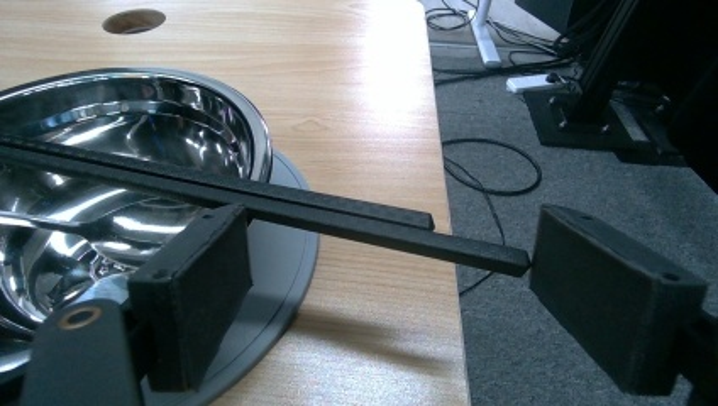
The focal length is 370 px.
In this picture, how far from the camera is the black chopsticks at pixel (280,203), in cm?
Roughly 10.0 centimeters from the viewpoint.

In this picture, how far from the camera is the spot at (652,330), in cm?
Roughly 6.2 centimeters from the viewpoint.

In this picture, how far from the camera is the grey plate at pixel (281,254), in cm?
Roughly 15.8 centimeters from the viewpoint.

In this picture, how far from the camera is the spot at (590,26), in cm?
Roughly 130.6 centimeters from the viewpoint.

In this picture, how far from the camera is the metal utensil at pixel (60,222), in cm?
Roughly 14.5 centimeters from the viewpoint.

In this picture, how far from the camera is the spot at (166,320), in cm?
Roughly 6.5 centimeters from the viewpoint.

